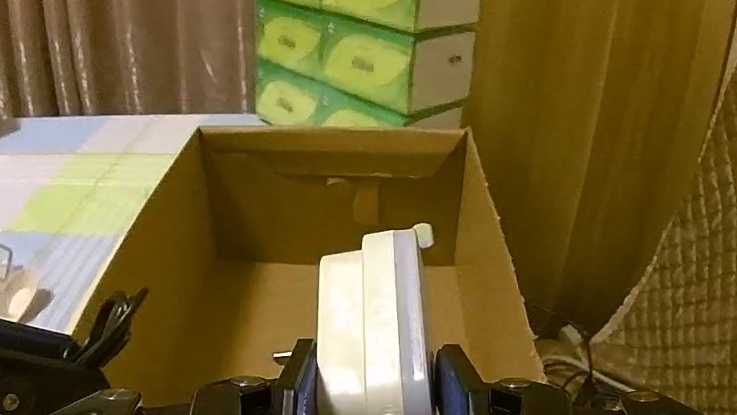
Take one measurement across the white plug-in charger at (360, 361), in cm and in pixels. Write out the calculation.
True span: about 2.3 cm
Edge pixels: (317, 364), (429, 357)
Apparent span = sqrt((429 - 317)^2 + (364 - 357)^2) = 112 px
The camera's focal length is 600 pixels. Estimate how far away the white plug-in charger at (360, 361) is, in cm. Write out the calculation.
Depth = focal length * true span / apparent span = 600 * 2.3 / 112 = 12.3 cm
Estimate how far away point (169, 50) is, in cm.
150.6
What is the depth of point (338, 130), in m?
0.427
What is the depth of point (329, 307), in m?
0.130
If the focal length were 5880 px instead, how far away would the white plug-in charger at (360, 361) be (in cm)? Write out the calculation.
Depth = focal length * true span / apparent span = 5880 * 2.3 / 112 = 120.7 cm
